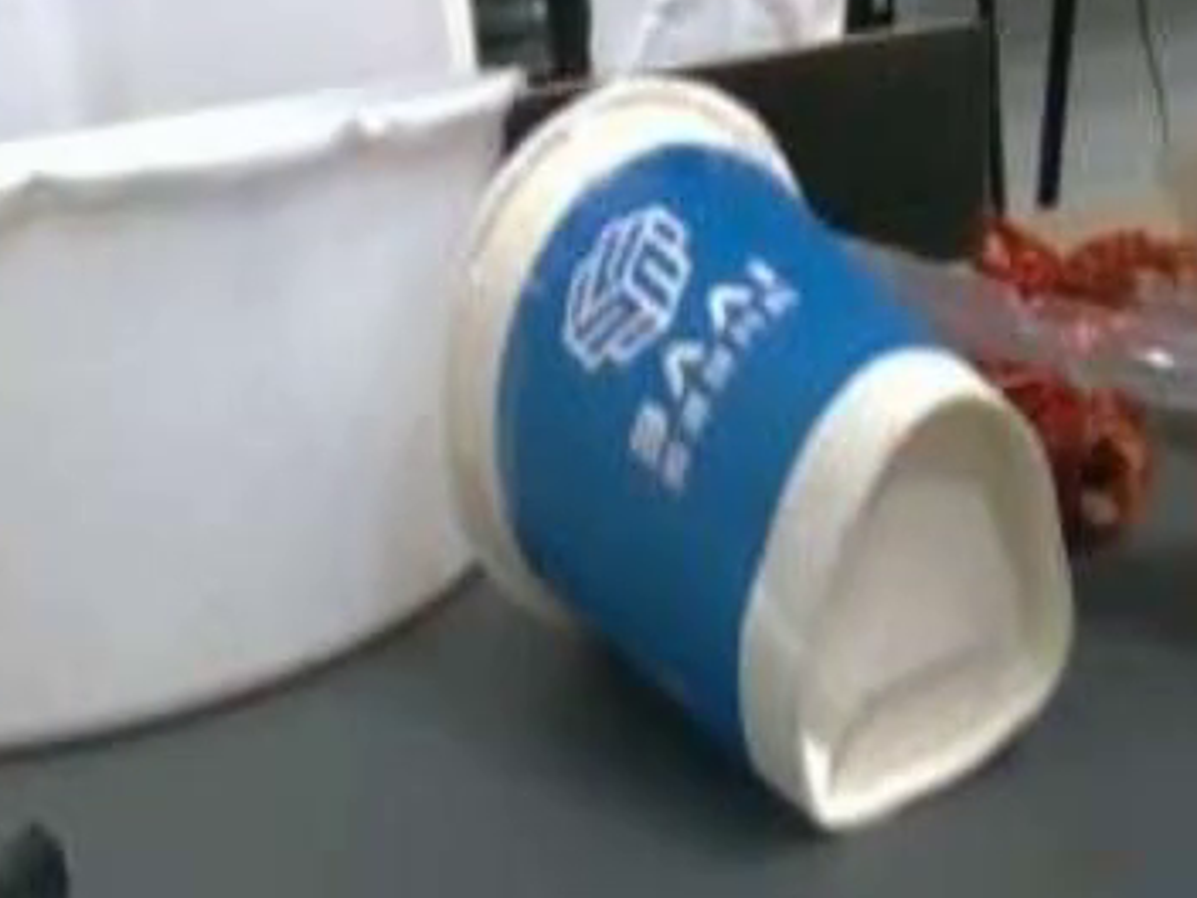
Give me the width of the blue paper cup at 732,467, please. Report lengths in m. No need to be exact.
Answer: 0.08 metres.
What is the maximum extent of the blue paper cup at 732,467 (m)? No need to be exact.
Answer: 0.13 metres.
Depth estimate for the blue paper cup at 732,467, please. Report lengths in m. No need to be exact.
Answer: 0.26 metres.
